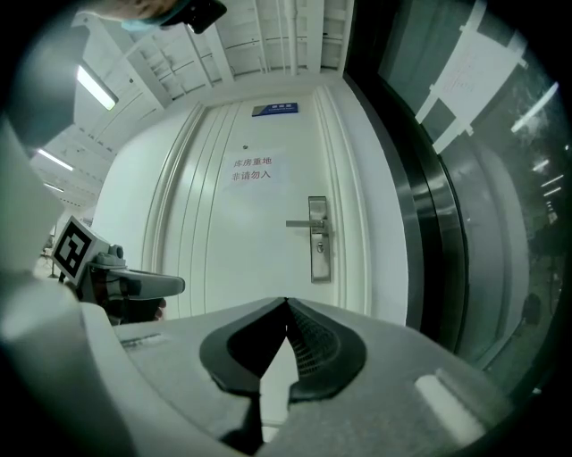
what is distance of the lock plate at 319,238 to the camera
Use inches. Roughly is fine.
19 inches

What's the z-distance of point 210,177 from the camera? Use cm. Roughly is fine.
61 centimetres

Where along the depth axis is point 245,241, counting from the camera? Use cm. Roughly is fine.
51 centimetres

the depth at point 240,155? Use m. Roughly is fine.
0.62 metres

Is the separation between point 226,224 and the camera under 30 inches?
yes

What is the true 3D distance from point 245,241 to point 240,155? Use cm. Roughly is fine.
44 centimetres

